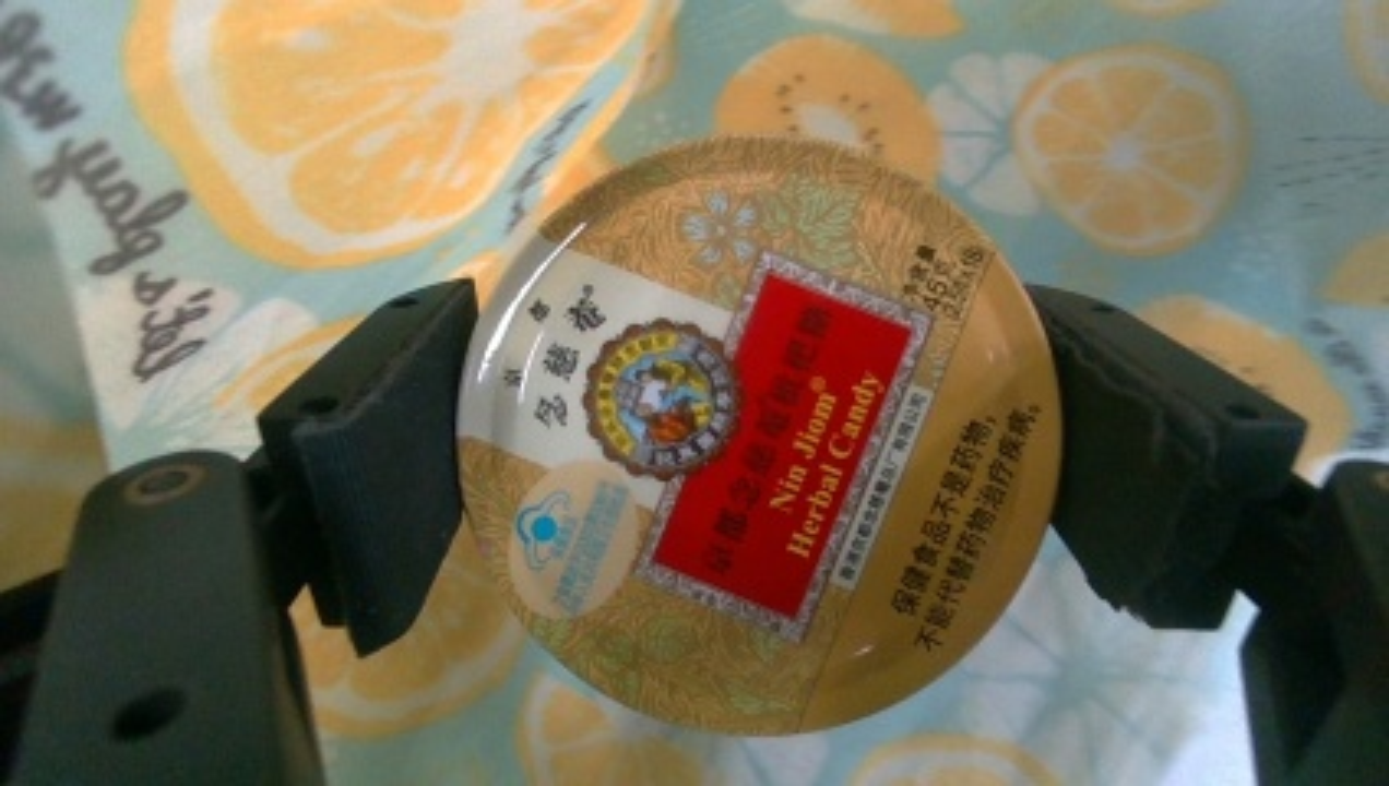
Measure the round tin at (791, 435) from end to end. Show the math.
Real span ≈ 6.6 cm
Edges: (460, 435), (1059, 435)
Span in pixels = 1059 - 460 = 599 px
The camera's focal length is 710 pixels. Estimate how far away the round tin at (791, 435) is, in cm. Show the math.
Depth = focal length × real span / span in pixels = 710 × 6.6 / 599 = 7.8 cm
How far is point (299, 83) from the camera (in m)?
0.141
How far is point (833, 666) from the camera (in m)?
0.078
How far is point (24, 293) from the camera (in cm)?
12.5
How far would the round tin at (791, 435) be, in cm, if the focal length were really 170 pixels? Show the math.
Depth = focal length × real span / span in pixels = 170 × 6.6 / 599 = 1.9 cm
